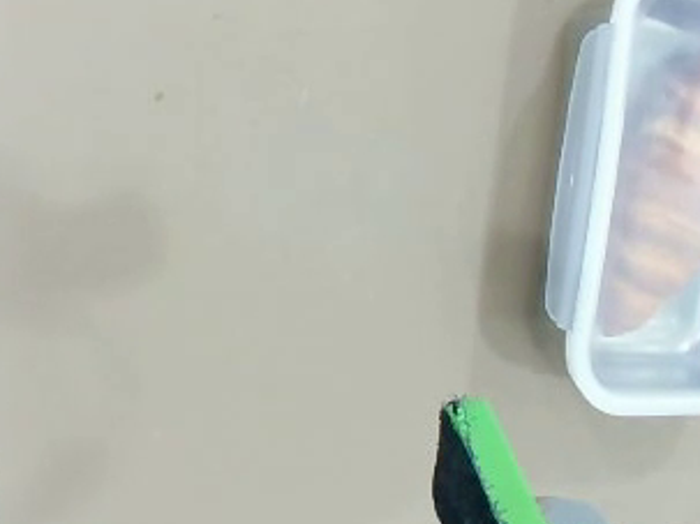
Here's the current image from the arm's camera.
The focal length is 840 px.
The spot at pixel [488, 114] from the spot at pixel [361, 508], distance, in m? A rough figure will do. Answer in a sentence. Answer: The spot at pixel [488, 114] and the spot at pixel [361, 508] are 0.19 m apart.
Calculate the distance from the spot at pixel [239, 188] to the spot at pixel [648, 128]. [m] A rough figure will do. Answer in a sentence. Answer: Taking depth into account, the spot at pixel [239, 188] and the spot at pixel [648, 128] are 0.20 m apart.
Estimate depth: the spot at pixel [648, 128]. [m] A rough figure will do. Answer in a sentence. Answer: Relative to the camera, the spot at pixel [648, 128] sits at a depth of 0.39 m.
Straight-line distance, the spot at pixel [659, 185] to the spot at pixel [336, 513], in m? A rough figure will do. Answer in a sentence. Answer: The spot at pixel [659, 185] and the spot at pixel [336, 513] are 0.22 m apart.
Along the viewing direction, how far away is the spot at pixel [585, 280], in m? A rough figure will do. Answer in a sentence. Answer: Measured from the camera, the spot at pixel [585, 280] is 0.36 m away.
